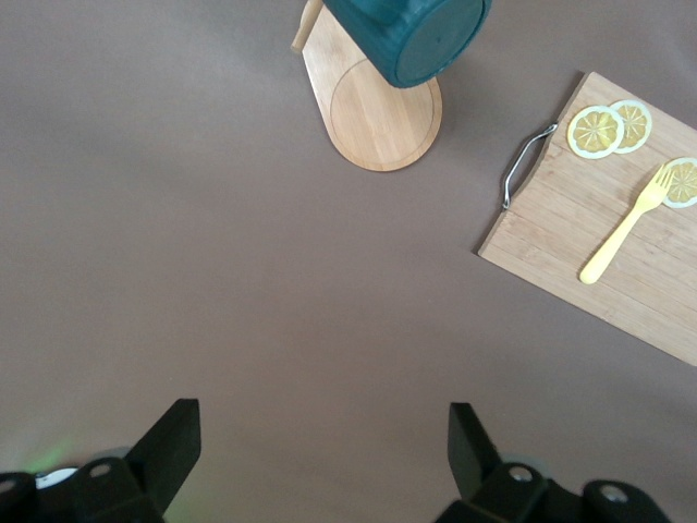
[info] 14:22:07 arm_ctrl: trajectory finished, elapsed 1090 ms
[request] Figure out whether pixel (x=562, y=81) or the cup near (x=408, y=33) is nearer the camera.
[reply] the cup near (x=408, y=33)
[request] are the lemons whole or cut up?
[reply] they're cut into thin round slices.
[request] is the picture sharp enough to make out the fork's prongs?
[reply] yes, sharp enough
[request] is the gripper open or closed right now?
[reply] the gripper is open, with a wide gap between its two fingers.
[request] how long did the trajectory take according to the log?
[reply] the log says it took 1090 ms.
